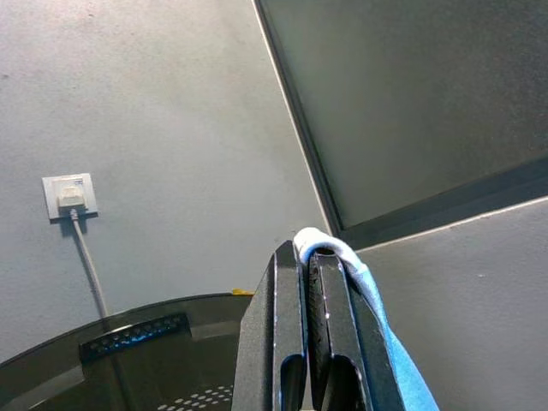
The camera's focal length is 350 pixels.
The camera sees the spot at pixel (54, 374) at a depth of 17.7in.
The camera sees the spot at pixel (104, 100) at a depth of 30.9in.
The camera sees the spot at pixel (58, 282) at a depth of 25.0in.
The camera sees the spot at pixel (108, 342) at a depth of 19.3in.
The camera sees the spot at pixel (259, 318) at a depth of 3.0in.
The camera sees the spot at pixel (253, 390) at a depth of 2.5in.
